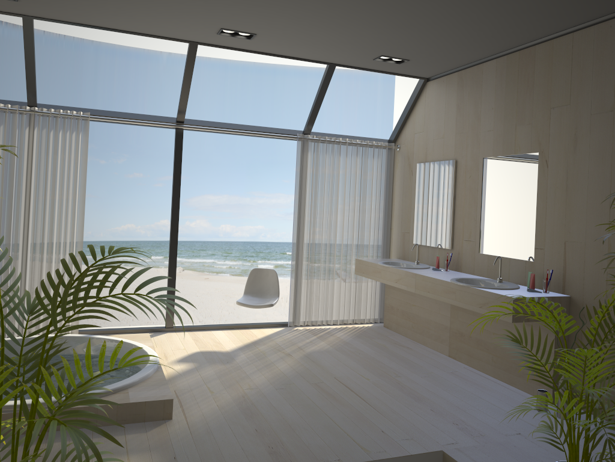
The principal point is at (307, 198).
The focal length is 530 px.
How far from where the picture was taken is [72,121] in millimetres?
4890

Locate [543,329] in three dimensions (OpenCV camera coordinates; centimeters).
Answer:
(174, 96, 392)

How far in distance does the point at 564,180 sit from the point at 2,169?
469cm

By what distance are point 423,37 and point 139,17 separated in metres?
2.28

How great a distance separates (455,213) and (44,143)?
12.8ft

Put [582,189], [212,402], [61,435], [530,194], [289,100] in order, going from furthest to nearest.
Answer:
[289,100] → [530,194] → [582,189] → [212,402] → [61,435]

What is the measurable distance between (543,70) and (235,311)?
13.0 m

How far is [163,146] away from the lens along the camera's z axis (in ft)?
50.2

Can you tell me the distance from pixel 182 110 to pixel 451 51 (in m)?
2.62

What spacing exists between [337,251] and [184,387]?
8.44 ft

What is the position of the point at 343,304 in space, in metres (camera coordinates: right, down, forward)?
(0.41, 1.17, 5.93)

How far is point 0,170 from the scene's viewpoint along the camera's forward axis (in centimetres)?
474

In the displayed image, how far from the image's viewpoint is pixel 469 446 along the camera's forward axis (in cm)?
307

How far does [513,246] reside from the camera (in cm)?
443

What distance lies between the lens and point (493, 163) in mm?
4699

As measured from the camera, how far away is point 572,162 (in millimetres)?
3913

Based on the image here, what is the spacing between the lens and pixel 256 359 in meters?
4.56

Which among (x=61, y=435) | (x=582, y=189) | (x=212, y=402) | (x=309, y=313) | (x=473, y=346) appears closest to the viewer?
(x=61, y=435)

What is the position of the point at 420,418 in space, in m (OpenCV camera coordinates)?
(0.73, 1.42, 3.44)

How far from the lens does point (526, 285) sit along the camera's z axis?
4265mm

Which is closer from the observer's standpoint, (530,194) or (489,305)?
(489,305)

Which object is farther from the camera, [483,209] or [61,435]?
[483,209]

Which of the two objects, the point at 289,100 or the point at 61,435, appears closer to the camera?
the point at 61,435
